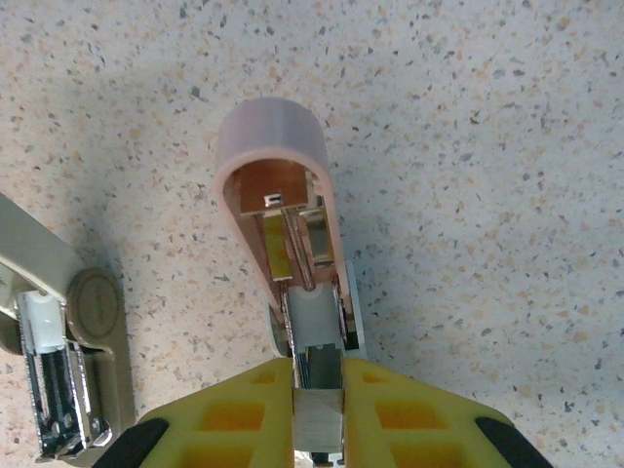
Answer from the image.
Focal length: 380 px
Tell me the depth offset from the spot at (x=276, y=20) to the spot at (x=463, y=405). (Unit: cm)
-7.1 cm
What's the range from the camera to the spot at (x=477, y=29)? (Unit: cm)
13.1 cm
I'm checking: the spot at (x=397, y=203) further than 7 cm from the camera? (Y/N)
Y
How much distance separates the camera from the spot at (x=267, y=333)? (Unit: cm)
13.2 cm
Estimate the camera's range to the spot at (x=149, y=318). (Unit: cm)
13.6 cm
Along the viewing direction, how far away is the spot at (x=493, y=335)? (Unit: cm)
12.6 cm
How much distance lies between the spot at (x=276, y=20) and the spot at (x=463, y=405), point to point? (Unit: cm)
13.5 cm
